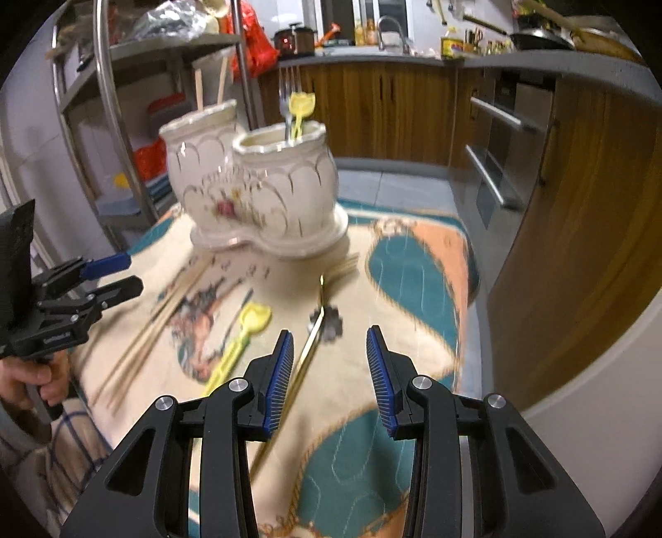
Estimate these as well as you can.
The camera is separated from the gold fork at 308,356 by 6.9 inches.
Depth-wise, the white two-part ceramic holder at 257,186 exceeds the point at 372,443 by 2.2 inches.
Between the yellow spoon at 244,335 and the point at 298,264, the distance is 3.6 inches.
